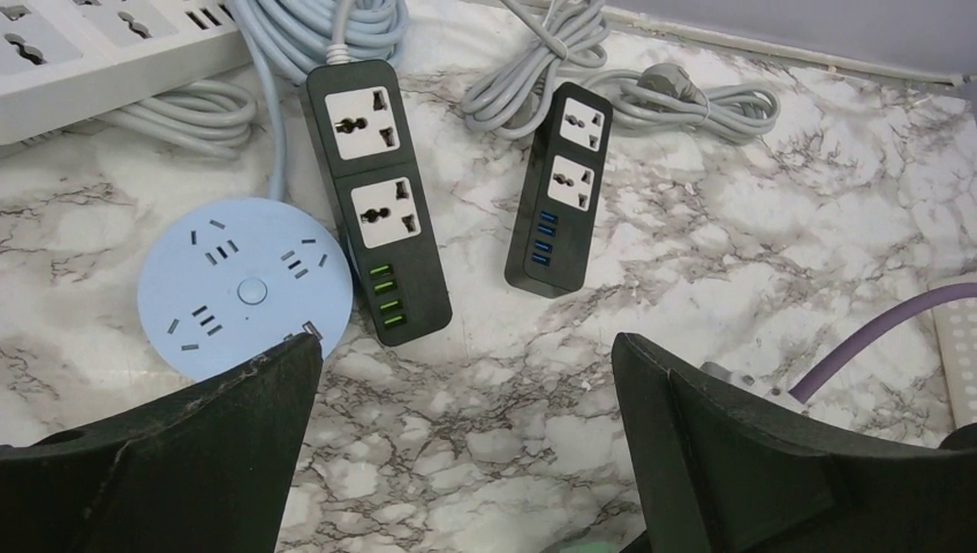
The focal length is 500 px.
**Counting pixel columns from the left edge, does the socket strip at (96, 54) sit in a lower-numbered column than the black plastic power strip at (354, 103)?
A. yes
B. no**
A.

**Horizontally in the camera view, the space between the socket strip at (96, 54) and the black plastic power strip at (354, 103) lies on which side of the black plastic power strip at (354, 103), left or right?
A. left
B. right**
A.

